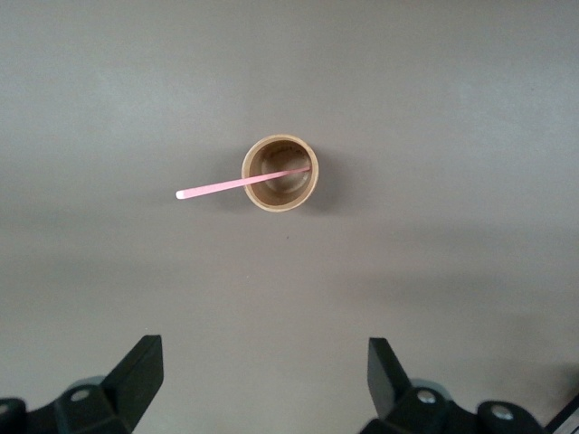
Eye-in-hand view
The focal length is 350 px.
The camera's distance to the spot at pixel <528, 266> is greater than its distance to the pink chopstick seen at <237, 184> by 14.9 centimetres.
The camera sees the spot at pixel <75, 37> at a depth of 47.6 centimetres.
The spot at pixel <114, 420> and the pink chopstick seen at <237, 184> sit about 28.4 centimetres from each other.
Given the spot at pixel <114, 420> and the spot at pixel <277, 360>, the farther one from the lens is the spot at pixel <277, 360>.
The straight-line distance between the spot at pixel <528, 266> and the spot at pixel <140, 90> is 61.2 centimetres.
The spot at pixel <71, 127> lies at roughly 49.9 centimetres from the camera.
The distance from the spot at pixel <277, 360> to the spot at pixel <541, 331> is 40.7 centimetres.
